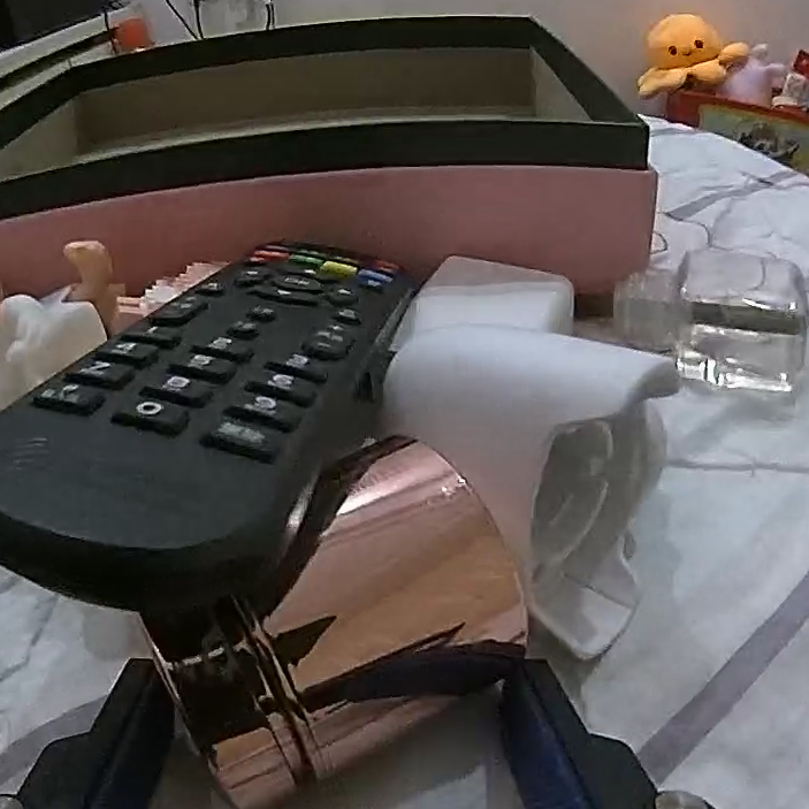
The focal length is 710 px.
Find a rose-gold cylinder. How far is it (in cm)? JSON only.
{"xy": [401, 615], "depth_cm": 9.6}
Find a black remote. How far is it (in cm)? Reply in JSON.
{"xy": [151, 474], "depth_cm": 8.3}
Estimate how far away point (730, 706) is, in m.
0.108
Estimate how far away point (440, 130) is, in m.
0.171
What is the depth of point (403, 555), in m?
0.096
